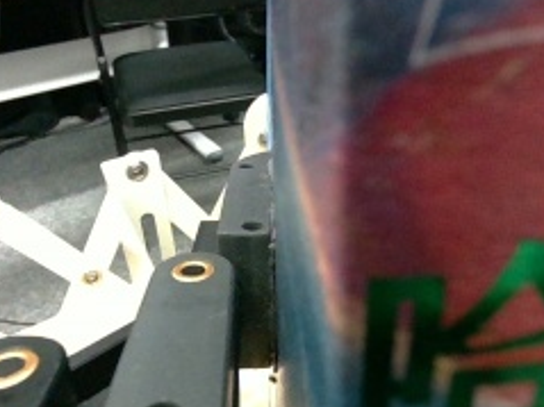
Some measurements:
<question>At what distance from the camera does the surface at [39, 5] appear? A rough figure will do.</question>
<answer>approximately 1.71 meters</answer>
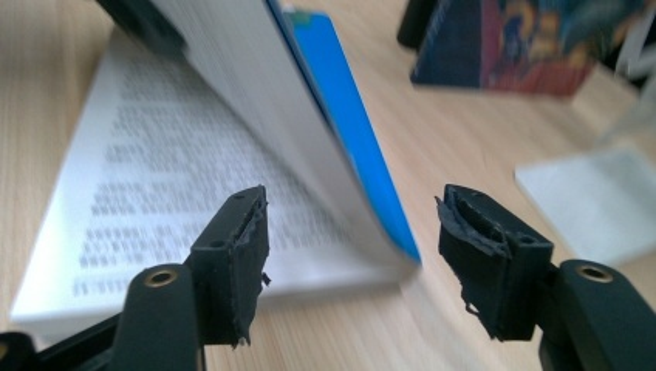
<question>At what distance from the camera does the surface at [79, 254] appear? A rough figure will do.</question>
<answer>approximately 0.15 meters</answer>
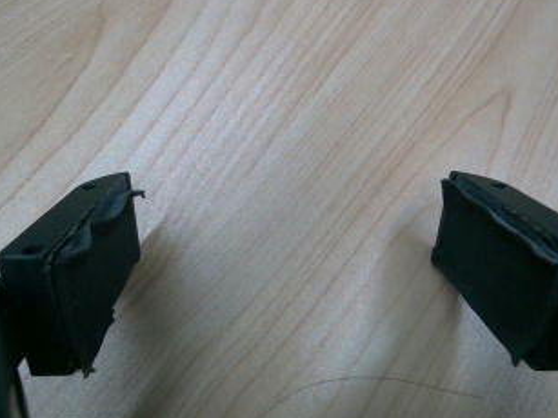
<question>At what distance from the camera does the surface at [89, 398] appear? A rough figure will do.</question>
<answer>approximately 0.09 meters</answer>
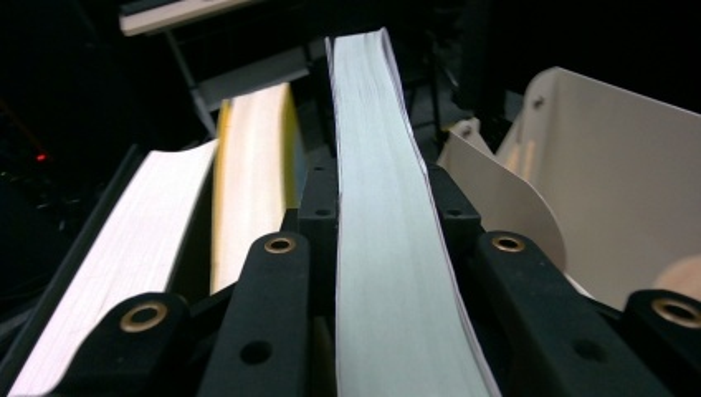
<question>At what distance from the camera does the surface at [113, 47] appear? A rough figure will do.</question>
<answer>approximately 1.20 meters</answer>
